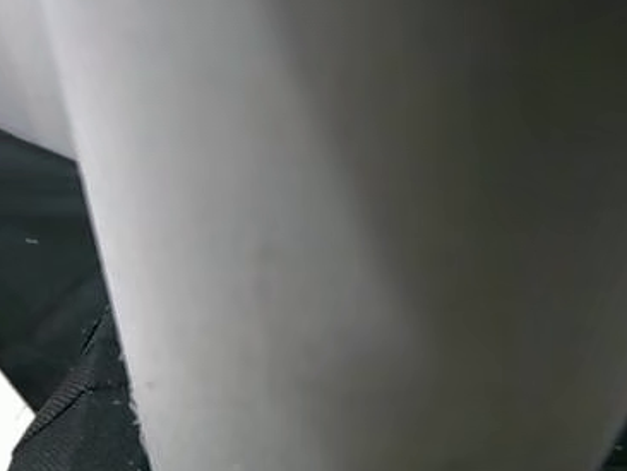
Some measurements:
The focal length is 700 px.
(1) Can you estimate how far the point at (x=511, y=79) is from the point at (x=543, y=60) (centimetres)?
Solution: 0.2 centimetres
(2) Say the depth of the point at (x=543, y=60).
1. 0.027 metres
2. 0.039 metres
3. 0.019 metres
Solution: 2
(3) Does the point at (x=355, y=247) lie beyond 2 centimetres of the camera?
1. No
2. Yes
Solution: 2
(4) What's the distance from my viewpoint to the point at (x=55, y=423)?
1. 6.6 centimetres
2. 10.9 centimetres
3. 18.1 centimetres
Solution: 1
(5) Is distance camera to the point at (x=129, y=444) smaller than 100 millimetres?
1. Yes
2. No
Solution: 1
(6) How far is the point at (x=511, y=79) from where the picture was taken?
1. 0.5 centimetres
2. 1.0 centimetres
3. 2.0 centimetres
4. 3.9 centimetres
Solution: 4
